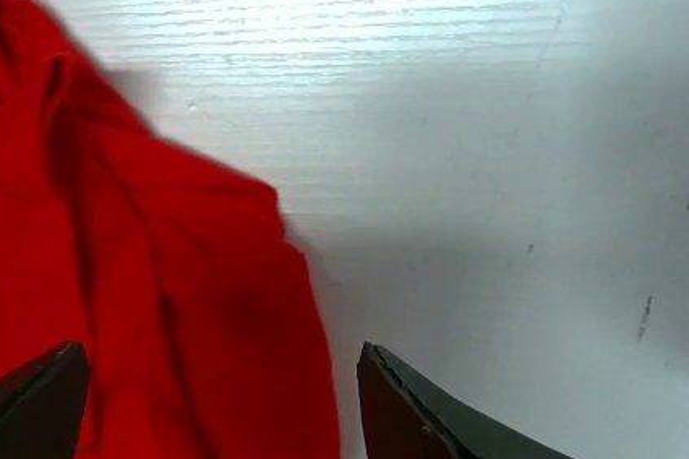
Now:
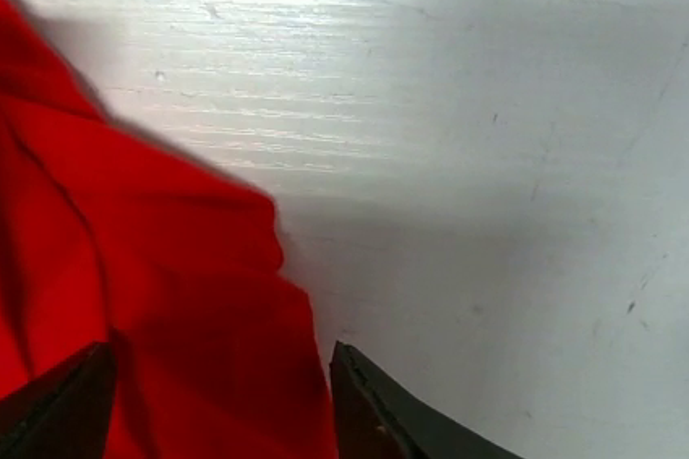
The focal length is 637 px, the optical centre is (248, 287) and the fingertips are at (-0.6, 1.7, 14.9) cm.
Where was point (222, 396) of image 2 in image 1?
[244, 338]
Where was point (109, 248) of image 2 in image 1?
[156, 231]
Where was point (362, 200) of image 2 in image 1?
[340, 190]
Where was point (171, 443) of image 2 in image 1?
[204, 382]
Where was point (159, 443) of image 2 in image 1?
[193, 385]
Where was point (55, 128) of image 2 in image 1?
[122, 144]
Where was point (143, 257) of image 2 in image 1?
[182, 235]
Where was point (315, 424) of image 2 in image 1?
[315, 359]
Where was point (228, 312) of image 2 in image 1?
[246, 272]
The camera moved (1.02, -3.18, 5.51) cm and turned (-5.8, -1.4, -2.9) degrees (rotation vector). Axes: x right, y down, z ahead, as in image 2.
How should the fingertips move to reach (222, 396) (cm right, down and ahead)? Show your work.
In image 1: (244, 338)
Lens distortion: small
Without the rotation = (244, 338) rotated by (5.8, 1.4, 2.9) degrees = (259, 274)
Shift in y = 274 - 396 = -122 px
Pixels from centre = 274 - 287 = -13 px
Depth = (focal length * move down - pixels from centre * move ahead) / shift = (637 * (-3.18) - (-13) * 5.51) / (-122) = (-2025.66 - (-71.63)) / (-122) = -1954.03 / (-122) = 16.0 cm
Right of the camera = (x - centre x) * depth / focal length = (222 - 248) * 16.0 / 637 = -0.7 cm
Down from the camera = (y - centre y) * depth / focal length = (396 - 287) * 16.0 / 637 = 2.7 cm
Offset = (right, down, depth) - fingertips = (-0.7, 2.7, 16.0) - (-0.6, 1.7, 14.9) = (-0.1, 1.0, 1.1) cm
Between the fingers? maybe
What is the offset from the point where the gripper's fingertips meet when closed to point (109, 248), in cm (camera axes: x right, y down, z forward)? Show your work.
In image 1: (156, 231)
Lens distortion: small
Without the rotation = (156, 231) rotated by (5.8, 1.4, 2.9) degrees = (175, 161)
Shift in y = 161 - 248 = -87 px
Pixels from centre = 161 - 287 = -126 px
Depth = (focal length * move down - pixels from centre * move ahead) / shift = (637 * (-3.18) - (-126) * 5.51) / (-87) = (-2025.66 - (-694.26)) / (-87) = -1331.4 / (-87) = 15.3 cm
Right of the camera = (x - centre x) * depth / focal length = (109 - 248) * 15.3 / 637 = -3.3 cm
Down from the camera = (y - centre y) * depth / focal length = (248 - 287) * 15.3 / 637 = -0.9 cm
Offset = (right, down, depth) - fingertips = (-3.3, -0.9, 15.3) - (-0.6, 1.7, 14.9) = (-2.7, -2.6, 0.4) cm
Between the fingers? no
